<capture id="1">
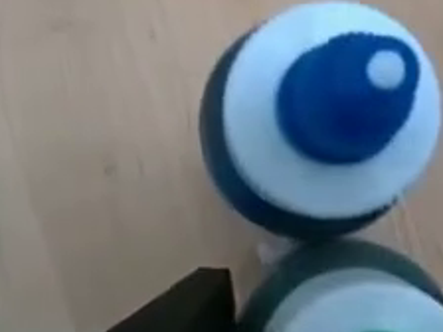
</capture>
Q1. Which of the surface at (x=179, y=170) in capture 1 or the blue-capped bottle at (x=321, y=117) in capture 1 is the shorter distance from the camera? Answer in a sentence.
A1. Of the surface at (x=179, y=170) in capture 1 and the blue-capped bottle at (x=321, y=117) in capture 1, the one in front from the camera's view is the blue-capped bottle at (x=321, y=117) in capture 1.

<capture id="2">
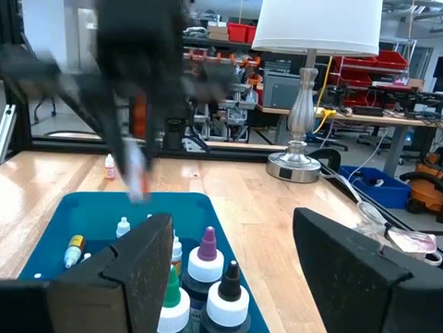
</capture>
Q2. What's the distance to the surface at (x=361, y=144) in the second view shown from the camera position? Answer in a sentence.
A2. From where the picture was taken, the surface at (x=361, y=144) in the second view shown is about 398.8 cm away.

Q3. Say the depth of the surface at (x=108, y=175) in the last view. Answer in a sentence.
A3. By my estimate, the surface at (x=108, y=175) in the last view is 60.3 cm from the camera.

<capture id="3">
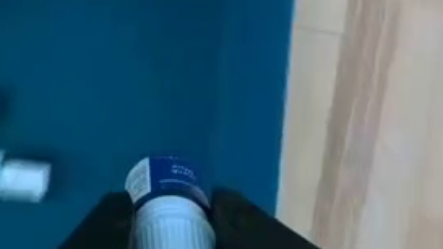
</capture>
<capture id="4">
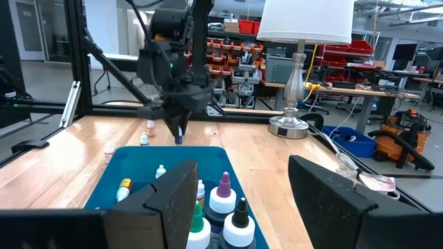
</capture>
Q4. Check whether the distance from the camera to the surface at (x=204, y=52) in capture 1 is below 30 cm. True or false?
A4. true

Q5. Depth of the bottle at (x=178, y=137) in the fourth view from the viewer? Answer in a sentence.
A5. Relative to the camera, the bottle at (x=178, y=137) in the fourth view sits at a depth of 54.7 cm.

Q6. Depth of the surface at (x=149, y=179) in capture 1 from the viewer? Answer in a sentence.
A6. The picture puts the surface at (x=149, y=179) in capture 1 at a depth of 17.3 cm.

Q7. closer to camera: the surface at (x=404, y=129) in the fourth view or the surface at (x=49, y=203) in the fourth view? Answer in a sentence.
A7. In the comparison between the surface at (x=404, y=129) in the fourth view and the surface at (x=49, y=203) in the fourth view, the closer to the camera is the surface at (x=49, y=203) in the fourth view.

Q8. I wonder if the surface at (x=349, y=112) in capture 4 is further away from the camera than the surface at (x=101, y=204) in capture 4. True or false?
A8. true

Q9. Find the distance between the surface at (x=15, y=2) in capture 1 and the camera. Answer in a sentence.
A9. The picture puts the surface at (x=15, y=2) in capture 1 at a depth of 17.7 cm.

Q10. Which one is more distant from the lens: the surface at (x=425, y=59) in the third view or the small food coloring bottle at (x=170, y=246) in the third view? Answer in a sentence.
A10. Between the surface at (x=425, y=59) in the third view and the small food coloring bottle at (x=170, y=246) in the third view, the one lying at greater depth is the surface at (x=425, y=59) in the third view.

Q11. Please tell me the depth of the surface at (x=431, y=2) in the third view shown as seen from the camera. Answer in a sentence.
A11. Relative to the camera, the surface at (x=431, y=2) in the third view shown sits at a depth of 27.5 cm.

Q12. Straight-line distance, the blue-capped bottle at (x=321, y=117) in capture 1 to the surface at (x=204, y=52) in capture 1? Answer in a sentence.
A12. The surface at (x=204, y=52) in capture 1 lies at a distance from the blue-capped bottle at (x=321, y=117) in capture 1 of about 10.7 cm.

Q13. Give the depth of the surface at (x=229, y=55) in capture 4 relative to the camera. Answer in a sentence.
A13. The camera sees the surface at (x=229, y=55) in capture 4 at a depth of 225.4 cm.

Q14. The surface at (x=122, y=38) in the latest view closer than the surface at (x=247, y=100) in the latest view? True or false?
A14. false

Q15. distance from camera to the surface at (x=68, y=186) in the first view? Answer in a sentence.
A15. The distance between the camera and the surface at (x=68, y=186) in the first view comes out to 17.3 cm.

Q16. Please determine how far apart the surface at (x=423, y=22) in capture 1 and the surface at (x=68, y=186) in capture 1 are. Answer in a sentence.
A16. The segment joining the surface at (x=423, y=22) in capture 1 and the surface at (x=68, y=186) in capture 1 has a length of 10.6 cm.

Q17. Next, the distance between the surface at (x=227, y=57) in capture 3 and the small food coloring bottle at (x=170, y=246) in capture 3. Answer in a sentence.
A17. The straight-line distance between the surface at (x=227, y=57) in capture 3 and the small food coloring bottle at (x=170, y=246) in capture 3 is 17.3 cm.

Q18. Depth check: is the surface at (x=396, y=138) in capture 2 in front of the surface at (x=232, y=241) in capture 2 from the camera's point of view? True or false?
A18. false

